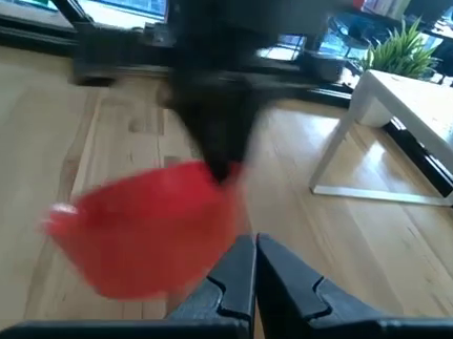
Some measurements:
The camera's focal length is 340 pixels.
To line up with the red bowl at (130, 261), the gripper must shift left.
In the wrist camera image, the vertical offset of the red bowl from the gripper's pointing line is 0.048 m down.
The remaining forward travel before the fingers are even with the red bowl is 0.068 m.
